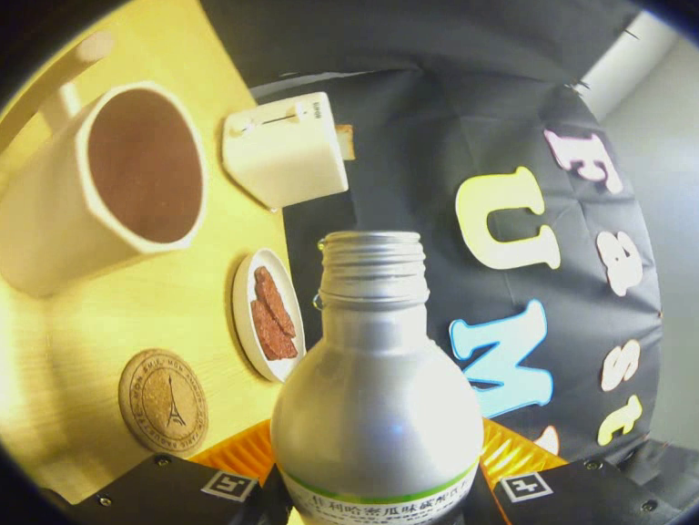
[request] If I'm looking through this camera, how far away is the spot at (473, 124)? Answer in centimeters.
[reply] 77.1 cm
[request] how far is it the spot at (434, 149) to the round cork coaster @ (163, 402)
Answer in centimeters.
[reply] 83.8 cm
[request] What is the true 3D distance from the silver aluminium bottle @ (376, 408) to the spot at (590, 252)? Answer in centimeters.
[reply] 96.3 cm
